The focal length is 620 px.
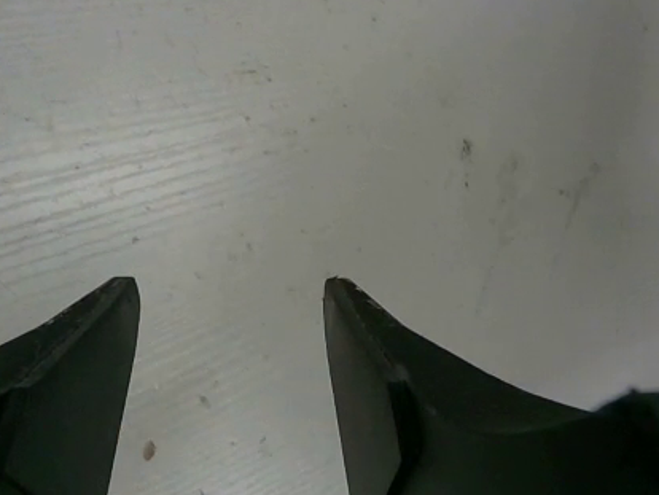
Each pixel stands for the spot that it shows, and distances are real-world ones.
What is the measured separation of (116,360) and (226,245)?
101 millimetres

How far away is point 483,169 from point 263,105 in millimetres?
122

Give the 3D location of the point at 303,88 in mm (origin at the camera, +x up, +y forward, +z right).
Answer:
(66, 258, -11)

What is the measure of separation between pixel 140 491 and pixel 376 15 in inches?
8.81

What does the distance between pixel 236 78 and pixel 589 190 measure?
21.7 centimetres

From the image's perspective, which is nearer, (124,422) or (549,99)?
(124,422)

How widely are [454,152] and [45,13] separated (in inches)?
7.49

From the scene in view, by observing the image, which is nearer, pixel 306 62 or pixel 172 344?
pixel 172 344

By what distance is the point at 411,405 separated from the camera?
0.077m

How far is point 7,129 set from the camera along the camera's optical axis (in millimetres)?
187

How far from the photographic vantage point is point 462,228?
0.976ft

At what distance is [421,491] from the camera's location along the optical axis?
7.2 cm

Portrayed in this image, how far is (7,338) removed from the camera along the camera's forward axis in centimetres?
17.9

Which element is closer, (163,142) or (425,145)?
(163,142)

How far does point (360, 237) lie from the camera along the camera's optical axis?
0.262 m

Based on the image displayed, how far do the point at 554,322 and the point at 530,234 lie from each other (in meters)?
0.045

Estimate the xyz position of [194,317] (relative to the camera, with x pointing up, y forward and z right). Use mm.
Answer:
(-25, 215, -47)

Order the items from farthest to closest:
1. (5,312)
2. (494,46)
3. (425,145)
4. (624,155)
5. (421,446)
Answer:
(624,155) → (494,46) → (425,145) → (5,312) → (421,446)

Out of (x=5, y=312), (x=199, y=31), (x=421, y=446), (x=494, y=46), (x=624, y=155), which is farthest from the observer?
(x=624, y=155)

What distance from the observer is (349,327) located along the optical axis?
4.53 inches

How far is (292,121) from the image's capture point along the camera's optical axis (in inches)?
9.91

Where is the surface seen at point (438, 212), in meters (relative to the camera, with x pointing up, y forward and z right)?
(0.016, 0.290, 0.049)

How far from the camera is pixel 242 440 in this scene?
219mm
